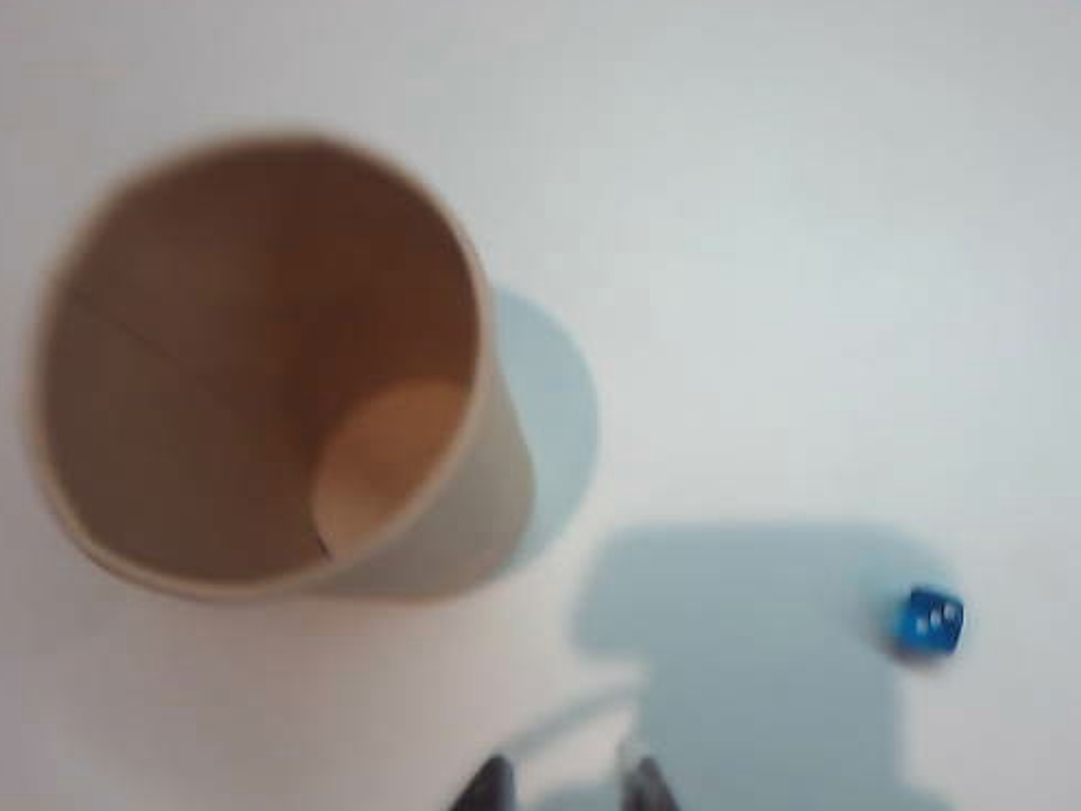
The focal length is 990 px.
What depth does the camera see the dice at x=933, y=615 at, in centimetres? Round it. 22 centimetres from the camera.
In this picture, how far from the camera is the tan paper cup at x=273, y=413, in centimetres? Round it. Depth: 22 centimetres.
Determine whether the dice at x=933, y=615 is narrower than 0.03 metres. Yes.
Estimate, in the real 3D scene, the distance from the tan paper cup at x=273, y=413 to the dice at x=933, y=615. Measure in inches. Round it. 6 inches
